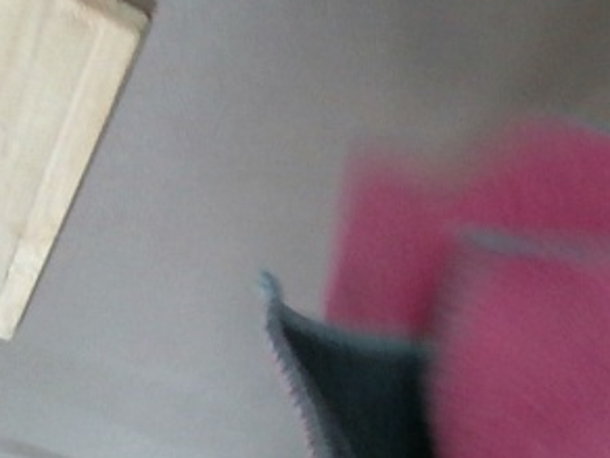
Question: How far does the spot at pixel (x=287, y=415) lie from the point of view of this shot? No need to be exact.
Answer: Around 69 cm.

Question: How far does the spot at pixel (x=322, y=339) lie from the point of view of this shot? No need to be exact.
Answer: Around 17 cm.

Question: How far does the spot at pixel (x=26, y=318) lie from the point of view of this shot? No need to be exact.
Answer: Around 65 cm.

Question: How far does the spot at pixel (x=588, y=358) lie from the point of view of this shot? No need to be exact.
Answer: Around 17 cm.

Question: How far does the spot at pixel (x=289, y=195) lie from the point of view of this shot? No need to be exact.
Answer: Around 50 cm.

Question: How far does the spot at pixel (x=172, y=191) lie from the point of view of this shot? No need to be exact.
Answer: Around 51 cm.

